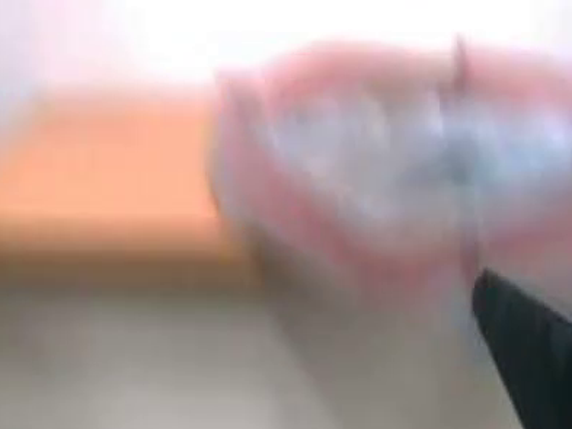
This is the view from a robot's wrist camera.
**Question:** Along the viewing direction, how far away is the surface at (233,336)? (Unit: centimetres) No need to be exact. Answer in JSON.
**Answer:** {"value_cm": 33}

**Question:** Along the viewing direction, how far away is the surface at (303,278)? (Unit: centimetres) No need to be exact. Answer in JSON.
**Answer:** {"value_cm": 32}

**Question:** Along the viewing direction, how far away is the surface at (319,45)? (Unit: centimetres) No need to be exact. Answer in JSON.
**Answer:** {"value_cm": 64}

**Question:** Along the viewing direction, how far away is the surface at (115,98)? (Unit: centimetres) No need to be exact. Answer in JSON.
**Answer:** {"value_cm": 62}

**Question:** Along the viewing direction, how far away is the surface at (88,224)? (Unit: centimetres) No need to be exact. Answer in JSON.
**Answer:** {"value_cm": 31}

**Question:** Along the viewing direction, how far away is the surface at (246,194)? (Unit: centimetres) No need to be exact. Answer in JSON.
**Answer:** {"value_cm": 31}

